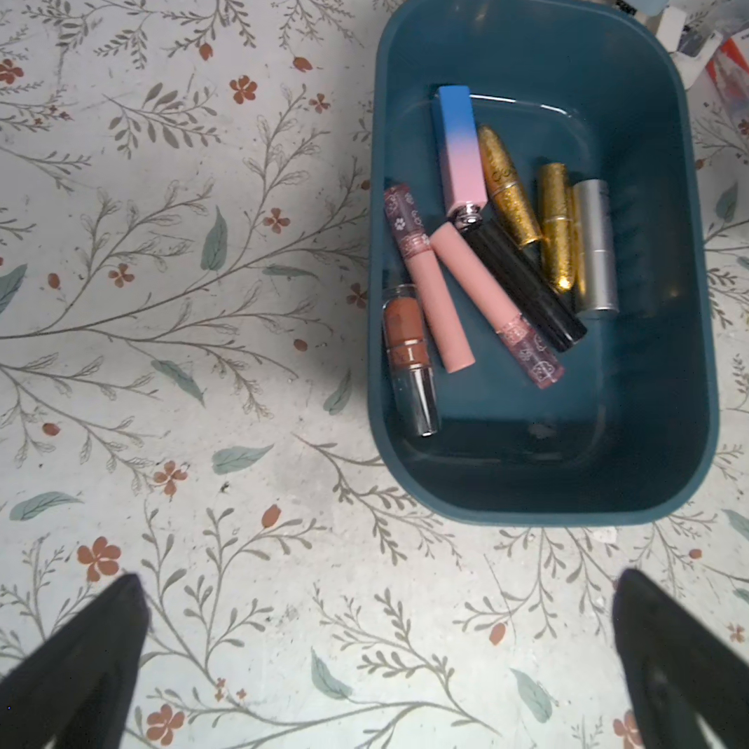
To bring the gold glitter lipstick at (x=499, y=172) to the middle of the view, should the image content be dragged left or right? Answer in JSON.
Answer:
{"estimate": "left"}
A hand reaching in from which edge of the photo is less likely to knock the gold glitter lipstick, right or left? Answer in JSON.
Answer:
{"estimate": "left"}
